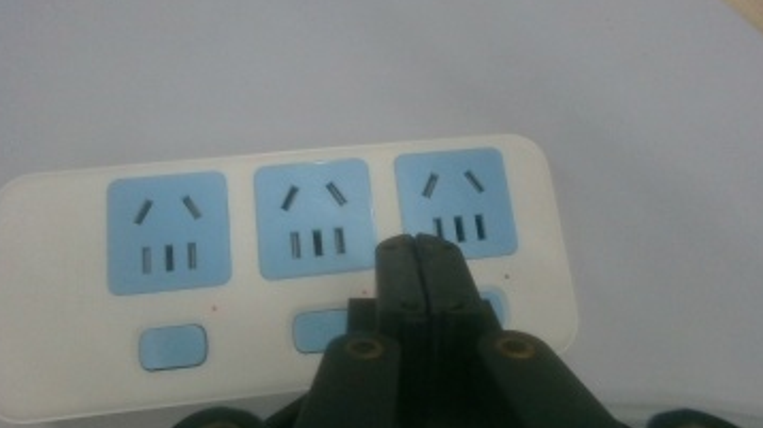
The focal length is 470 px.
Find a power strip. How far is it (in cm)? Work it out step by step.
Position in the image: (180, 269)
Opposite edges: (258, 156), (284, 393)
Apparent span = √((284 - 258)² + (393 - 156)²) = 238 px
Real span ≈ 6.9 cm
Distance from the camera = focal length × real span / apparent span = 470 × 6.9 / 238 = 13.6 cm
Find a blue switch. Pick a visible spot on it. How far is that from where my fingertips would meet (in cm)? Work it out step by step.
Where the fingertips would meet: pixel (408, 269), depth ≈ 11.2 cm
Blue switch: pixel (173, 343), depth ≈ 12.6 cm
Forward = object depth - fingertip depth = 12.6 - 11.2 = 1.4 cm
Right of the fingertips ≈ -6.3 cm
Down from the fingertips ≈ 2.1 cm
Distance = √(forward² + right² + down²) = √(1.4² + (-6.3)² + 2.1²) = 6.8 cm
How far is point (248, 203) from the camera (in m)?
0.135
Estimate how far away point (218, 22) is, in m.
0.181
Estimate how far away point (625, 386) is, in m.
0.162
